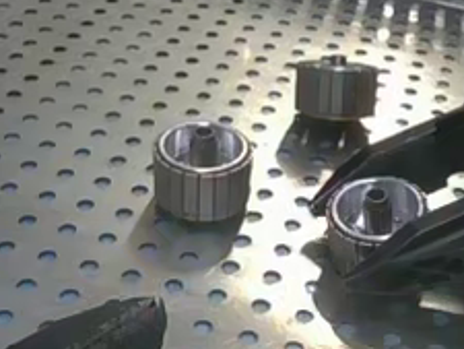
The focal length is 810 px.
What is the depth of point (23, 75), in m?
0.36
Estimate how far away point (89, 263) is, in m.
0.27
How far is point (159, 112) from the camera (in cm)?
35.1
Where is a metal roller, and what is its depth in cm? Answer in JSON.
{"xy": [201, 157], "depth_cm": 29.0}
